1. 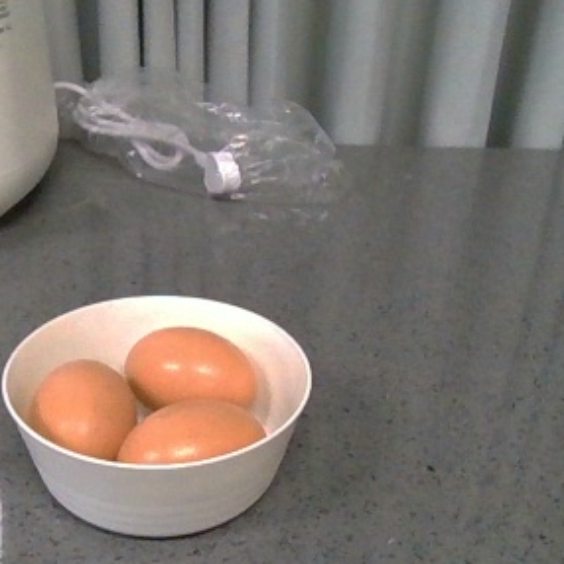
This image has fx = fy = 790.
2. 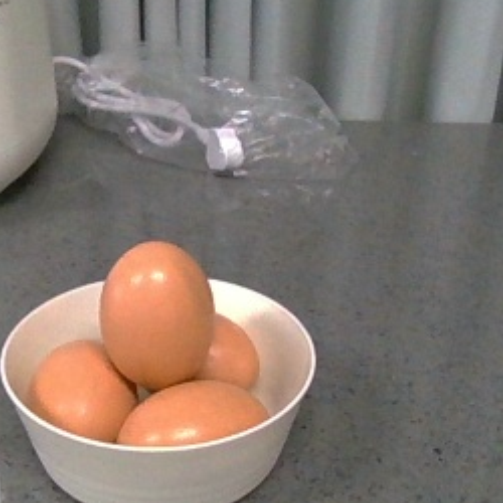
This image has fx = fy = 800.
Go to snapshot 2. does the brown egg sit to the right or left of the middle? left
